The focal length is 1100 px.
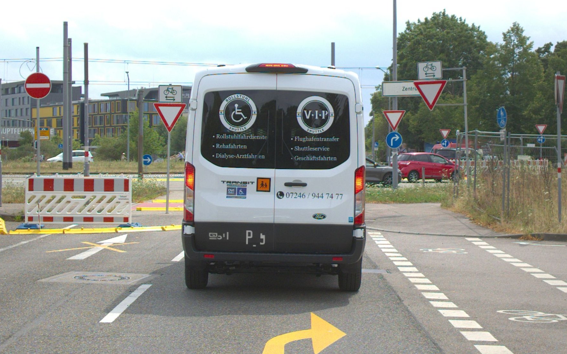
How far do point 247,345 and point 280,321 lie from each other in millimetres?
1395

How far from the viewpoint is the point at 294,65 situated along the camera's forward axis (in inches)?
442

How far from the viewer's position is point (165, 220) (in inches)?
980

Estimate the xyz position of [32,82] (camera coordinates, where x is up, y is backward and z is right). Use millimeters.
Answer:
(2095, -24410, -5578)

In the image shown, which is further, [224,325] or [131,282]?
[131,282]

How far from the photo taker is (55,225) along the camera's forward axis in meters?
22.5

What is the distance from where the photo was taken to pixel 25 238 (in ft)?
65.6

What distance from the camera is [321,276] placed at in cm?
1228

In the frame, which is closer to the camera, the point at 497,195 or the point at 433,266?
the point at 433,266

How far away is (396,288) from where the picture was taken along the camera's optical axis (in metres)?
13.2

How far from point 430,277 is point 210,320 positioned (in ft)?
16.4

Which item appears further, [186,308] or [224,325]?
[186,308]

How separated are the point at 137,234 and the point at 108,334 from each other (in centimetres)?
1184

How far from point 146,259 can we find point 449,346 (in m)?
7.84

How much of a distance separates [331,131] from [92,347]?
11.9ft

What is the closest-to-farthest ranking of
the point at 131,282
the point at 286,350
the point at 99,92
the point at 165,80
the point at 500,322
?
the point at 286,350 → the point at 500,322 → the point at 131,282 → the point at 165,80 → the point at 99,92

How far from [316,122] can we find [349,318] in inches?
80.3

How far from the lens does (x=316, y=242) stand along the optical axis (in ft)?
36.5

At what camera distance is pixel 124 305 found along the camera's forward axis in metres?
11.4

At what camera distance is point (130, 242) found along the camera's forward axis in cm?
1920

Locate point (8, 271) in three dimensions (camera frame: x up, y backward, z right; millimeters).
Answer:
(-1254, -14618, -3654)

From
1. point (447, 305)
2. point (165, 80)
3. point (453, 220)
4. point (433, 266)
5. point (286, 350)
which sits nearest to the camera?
point (286, 350)

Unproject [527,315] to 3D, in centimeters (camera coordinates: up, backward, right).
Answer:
(-141, -1127, 250)
